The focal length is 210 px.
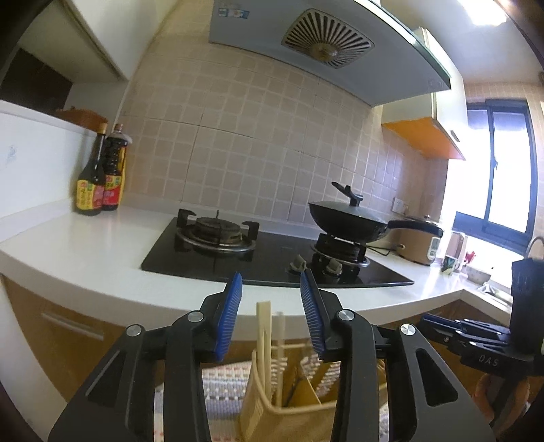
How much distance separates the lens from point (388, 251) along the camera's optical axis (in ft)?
3.386

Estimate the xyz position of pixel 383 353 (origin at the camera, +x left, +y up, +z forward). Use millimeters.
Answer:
(-44, -51, 62)

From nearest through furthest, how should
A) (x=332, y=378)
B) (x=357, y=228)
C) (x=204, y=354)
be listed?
(x=204, y=354)
(x=332, y=378)
(x=357, y=228)

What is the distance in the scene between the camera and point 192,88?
25.98 inches

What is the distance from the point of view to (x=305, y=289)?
106 mm

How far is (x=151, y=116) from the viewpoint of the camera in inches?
25.09

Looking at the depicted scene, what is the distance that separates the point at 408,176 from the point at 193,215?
1.265 metres

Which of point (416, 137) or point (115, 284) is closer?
point (115, 284)

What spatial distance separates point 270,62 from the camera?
28.35 inches

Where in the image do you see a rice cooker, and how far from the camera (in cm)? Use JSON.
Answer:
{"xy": [418, 245], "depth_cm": 90.8}

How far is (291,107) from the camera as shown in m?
0.803

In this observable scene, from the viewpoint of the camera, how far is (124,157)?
0.568 m

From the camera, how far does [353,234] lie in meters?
0.604

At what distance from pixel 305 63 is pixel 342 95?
0.849 feet

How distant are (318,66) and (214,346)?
40.74 inches

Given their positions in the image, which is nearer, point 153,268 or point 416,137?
point 153,268

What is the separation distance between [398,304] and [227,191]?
0.701 m

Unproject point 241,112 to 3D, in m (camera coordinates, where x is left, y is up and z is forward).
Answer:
(0.125, 0.453, 0.747)

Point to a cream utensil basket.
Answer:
(299, 405)
